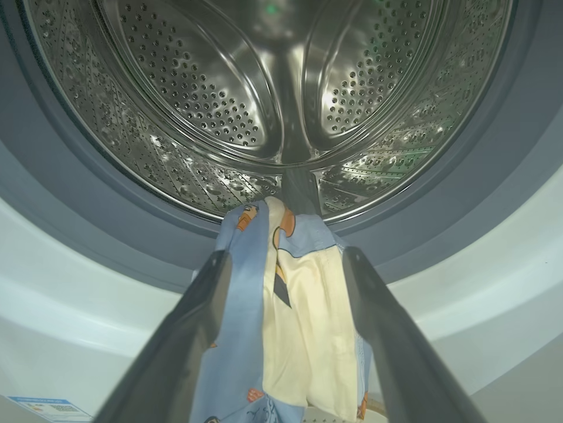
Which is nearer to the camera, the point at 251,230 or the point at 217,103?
the point at 251,230

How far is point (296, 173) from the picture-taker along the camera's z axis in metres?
0.504

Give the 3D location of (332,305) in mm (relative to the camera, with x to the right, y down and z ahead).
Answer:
(37, 69, 215)

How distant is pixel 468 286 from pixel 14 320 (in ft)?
1.150

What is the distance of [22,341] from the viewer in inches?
9.18

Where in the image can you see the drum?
[202, 88]

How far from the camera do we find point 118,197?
0.226 meters

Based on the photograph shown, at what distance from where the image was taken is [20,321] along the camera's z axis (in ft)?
0.710

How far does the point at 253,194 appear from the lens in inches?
20.06

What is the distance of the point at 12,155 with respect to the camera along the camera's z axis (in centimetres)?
15.1

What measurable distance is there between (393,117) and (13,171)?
0.507m

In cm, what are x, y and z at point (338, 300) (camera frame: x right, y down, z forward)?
(4.2, 6.5, 21.4)

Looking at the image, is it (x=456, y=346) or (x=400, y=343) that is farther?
(x=456, y=346)

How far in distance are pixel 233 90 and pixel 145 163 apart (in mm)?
192

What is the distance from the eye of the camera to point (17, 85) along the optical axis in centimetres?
16.3

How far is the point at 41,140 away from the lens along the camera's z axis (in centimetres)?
17.8

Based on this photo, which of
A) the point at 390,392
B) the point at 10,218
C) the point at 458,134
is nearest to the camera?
the point at 390,392

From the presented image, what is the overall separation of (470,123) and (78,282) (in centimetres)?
32.1
